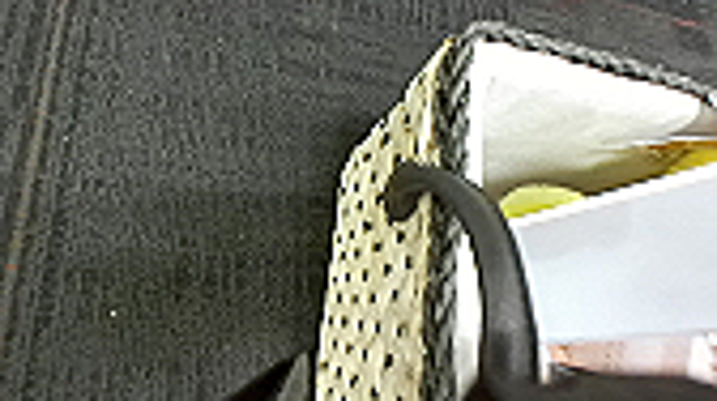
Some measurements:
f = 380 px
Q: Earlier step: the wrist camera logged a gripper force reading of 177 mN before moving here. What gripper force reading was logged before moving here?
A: 177 mN
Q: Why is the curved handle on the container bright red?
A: The curved handle isn't red; it is black or very dark.
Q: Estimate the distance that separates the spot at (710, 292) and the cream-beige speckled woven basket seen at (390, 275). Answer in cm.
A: 12.9 centimetres or so.
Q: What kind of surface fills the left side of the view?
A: It is a dark, textured surface that looks like black or charcoal fabric.
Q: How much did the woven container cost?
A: I can't tell its price from the photo.
